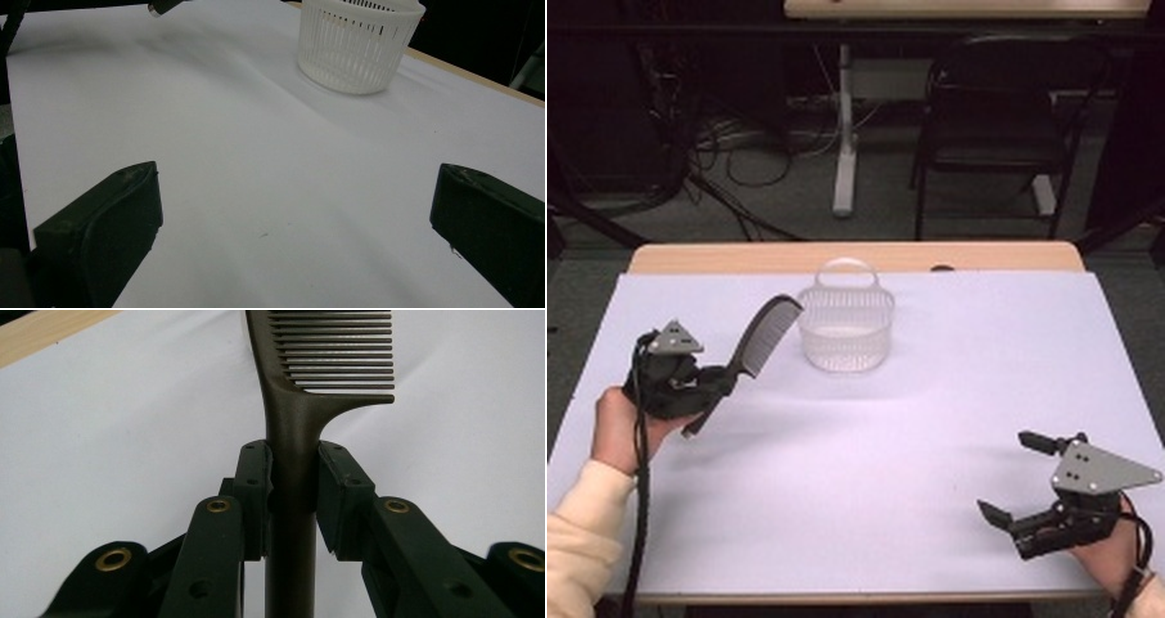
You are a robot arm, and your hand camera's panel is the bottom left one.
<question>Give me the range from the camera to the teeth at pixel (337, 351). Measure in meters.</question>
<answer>0.099</answer>
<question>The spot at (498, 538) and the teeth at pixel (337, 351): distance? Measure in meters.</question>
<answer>0.163</answer>
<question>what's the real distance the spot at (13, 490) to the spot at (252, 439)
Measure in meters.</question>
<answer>0.164</answer>
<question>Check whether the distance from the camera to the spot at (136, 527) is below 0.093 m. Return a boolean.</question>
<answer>False</answer>
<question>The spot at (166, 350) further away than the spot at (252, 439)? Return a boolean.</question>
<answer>True</answer>
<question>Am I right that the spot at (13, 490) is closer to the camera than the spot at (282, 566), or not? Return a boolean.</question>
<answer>False</answer>
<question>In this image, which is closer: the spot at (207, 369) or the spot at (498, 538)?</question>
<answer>spot at (498, 538)</answer>
